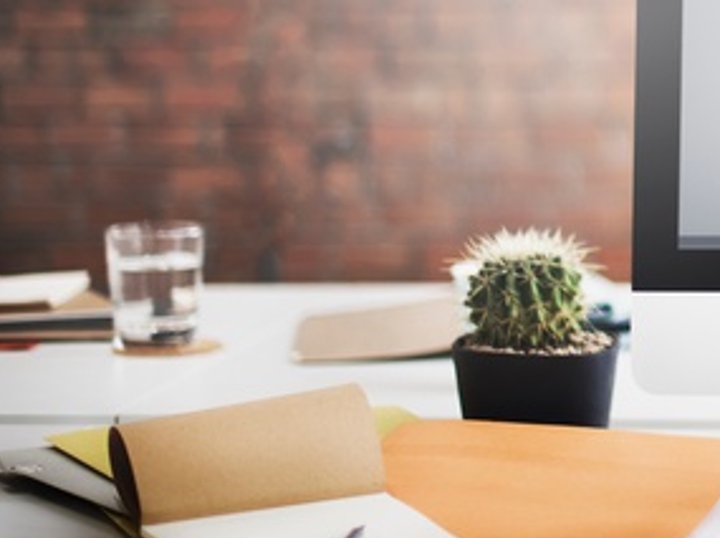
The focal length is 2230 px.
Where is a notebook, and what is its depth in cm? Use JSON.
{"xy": [301, 514], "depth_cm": 113.3}
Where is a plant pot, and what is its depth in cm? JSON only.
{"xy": [536, 385], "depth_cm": 132.9}
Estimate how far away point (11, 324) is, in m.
1.736
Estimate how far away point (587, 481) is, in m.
1.204
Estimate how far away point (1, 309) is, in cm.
174.8
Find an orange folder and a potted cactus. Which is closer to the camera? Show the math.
Orange folder: at (562, 488), depth ≈ 118.8 cm
Potted cactus: at (531, 334), depth ≈ 133.8 cm
Comparison: 118.8 < 133.8
Closer: orange folder
